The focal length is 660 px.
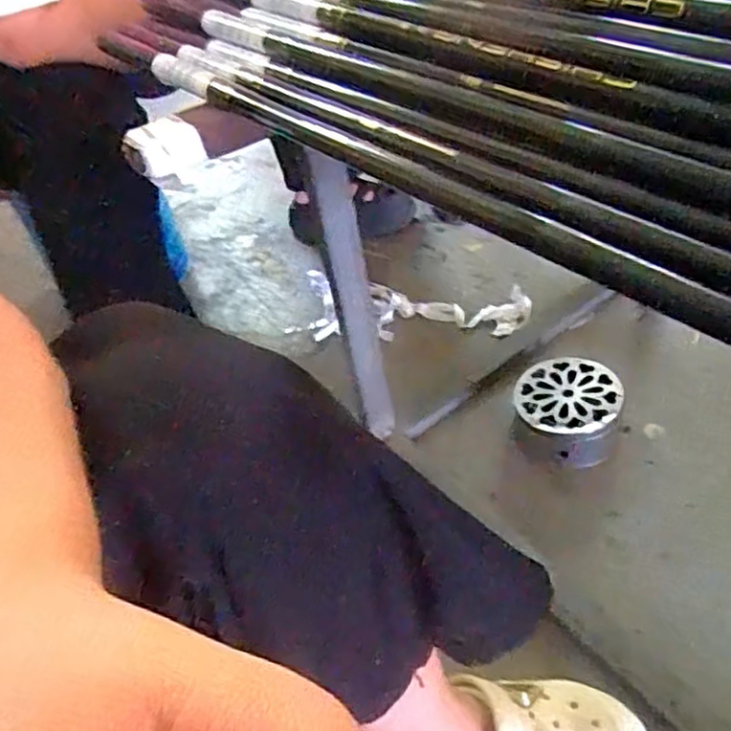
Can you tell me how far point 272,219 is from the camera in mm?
1347

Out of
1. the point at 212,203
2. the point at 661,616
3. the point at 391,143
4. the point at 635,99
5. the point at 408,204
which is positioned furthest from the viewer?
the point at 212,203

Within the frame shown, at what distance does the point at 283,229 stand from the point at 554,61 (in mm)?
988

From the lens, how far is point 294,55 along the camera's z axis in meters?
0.450

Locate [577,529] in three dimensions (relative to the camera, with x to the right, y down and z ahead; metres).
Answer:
(0.238, 0.181, 0.731)

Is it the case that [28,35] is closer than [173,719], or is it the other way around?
[173,719]

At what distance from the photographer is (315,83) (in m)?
0.427

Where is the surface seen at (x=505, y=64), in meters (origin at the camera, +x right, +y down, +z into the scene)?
(0.078, -0.168, 0.350)

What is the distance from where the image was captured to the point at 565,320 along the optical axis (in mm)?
973

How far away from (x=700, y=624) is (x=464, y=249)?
71.3 centimetres

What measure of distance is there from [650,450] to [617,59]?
0.600 meters

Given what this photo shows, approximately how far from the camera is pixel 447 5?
1.298ft

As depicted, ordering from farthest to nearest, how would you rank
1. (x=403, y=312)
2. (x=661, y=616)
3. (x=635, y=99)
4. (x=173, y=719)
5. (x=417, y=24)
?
(x=403, y=312), (x=661, y=616), (x=417, y=24), (x=635, y=99), (x=173, y=719)

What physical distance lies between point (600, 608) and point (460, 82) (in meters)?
0.538

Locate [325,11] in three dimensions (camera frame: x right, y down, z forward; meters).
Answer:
(-0.027, -0.248, 0.450)

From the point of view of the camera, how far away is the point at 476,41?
0.364m

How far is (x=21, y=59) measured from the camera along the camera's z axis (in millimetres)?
697

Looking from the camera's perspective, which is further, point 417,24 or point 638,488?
point 638,488

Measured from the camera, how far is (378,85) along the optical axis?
391 millimetres

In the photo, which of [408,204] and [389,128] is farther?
[408,204]

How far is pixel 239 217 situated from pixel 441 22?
99.6cm

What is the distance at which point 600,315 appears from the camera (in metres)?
0.960

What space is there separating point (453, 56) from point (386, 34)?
6.1 cm
